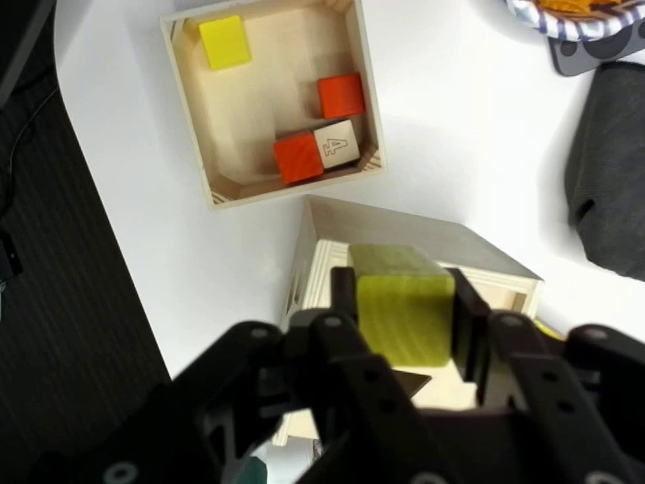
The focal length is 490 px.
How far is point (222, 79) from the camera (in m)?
0.383
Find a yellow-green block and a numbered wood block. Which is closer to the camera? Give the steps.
Yellow-green block: at (404, 330), depth ≈ 14.7 cm
Numbered wood block: at (336, 144), depth ≈ 37.2 cm
Comparison: 14.7 < 37.2
Answer: yellow-green block
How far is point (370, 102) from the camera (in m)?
0.351
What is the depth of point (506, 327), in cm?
12.4
